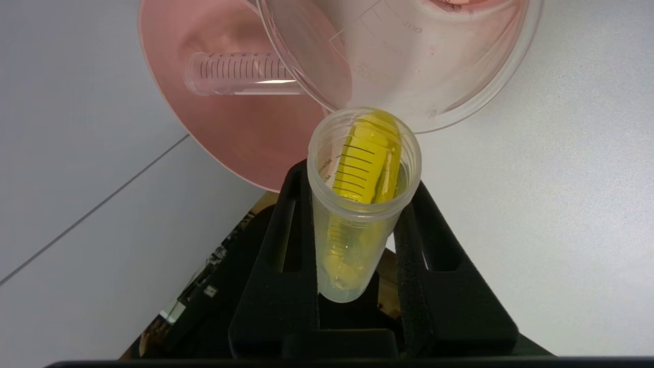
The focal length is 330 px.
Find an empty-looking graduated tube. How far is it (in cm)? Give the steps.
Pixel: (228, 73)
Edge pixels: (243, 52), (243, 94)
Size in the image = 94 - 52 = 42 px
Actual size ≈ 2.7 cm
Depth = focal length · actual size / size in the image = 330 · 2.7 / 42 = 21.2 cm
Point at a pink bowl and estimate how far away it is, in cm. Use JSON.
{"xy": [253, 129], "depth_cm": 27.8}
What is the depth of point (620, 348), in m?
0.285
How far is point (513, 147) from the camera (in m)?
0.210
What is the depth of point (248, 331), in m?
0.065
